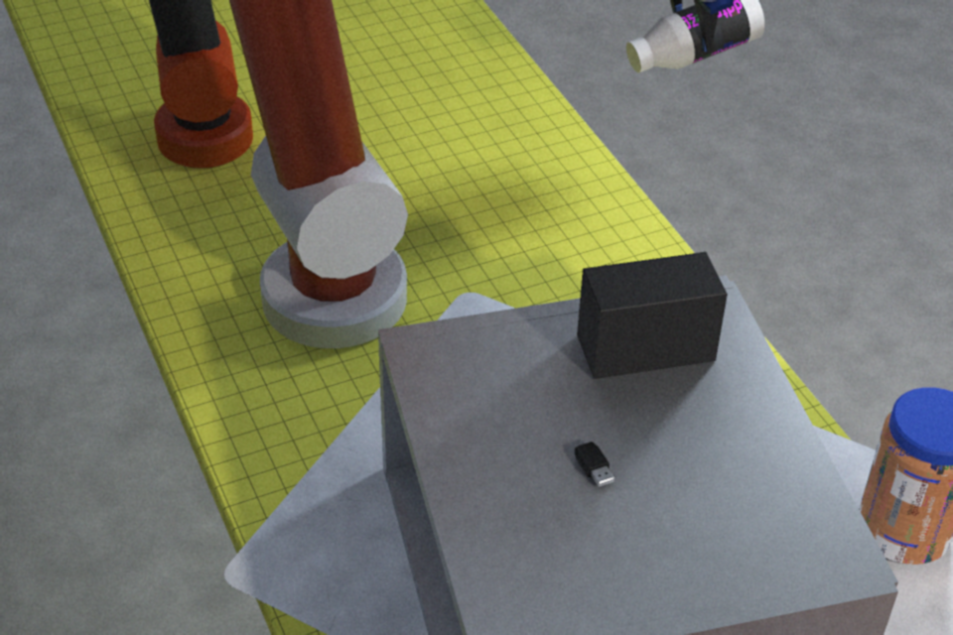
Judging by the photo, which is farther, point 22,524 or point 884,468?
point 22,524

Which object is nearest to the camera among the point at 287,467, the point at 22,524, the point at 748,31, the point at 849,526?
the point at 849,526

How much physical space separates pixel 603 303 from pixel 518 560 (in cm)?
20.0

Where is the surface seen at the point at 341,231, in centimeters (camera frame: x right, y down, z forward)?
(-11.5, -7.3, 131.7)

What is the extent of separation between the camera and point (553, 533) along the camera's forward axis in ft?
3.427

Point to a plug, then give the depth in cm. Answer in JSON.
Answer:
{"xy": [594, 462], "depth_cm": 107.7}

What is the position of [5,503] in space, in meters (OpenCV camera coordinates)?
(-0.740, 0.292, 2.424)

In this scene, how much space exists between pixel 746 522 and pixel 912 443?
17.6 cm

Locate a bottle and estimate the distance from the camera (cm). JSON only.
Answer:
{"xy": [685, 37], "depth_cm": 141.1}

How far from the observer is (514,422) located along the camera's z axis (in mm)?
1118

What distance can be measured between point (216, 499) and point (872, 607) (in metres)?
0.549

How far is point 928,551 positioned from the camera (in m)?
1.215

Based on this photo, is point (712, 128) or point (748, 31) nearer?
point (748, 31)

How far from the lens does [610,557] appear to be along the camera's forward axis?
103.1 cm

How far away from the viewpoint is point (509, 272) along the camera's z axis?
4.856 ft

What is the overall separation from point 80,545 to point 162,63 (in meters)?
1.072

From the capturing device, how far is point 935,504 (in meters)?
1.175

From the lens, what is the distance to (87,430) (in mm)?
2540

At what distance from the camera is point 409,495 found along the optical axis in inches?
49.47
